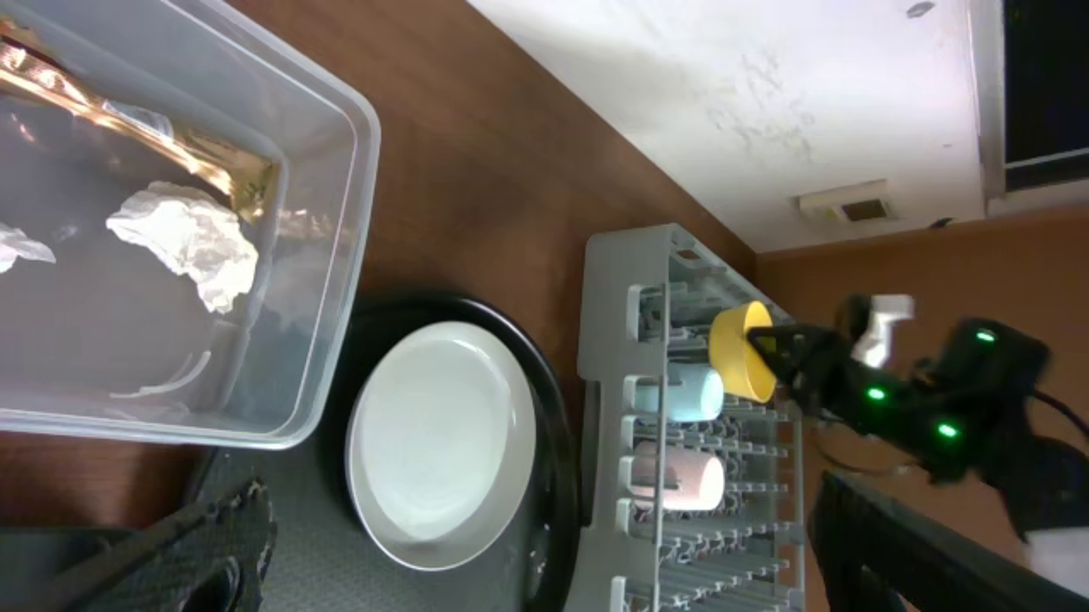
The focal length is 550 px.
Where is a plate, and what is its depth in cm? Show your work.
Location: (444, 427)
Edge pixels: (405, 563), (478, 326)
Apparent size = sqrt((478 - 405)**2 + (563 - 326)**2) = 248 px
Physical size ~ 18.7 cm
Depth = focal length * physical size / apparent size = 550 * 18.7 / 248 = 41.5 cm
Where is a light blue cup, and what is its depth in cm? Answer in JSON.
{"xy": [693, 391], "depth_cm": 59.7}
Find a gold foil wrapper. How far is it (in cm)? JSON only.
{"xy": [240, 172], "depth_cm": 31.4}
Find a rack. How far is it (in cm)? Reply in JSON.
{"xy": [708, 577], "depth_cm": 64.5}
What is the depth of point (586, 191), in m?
0.653
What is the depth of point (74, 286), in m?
0.269
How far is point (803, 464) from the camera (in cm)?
94.0
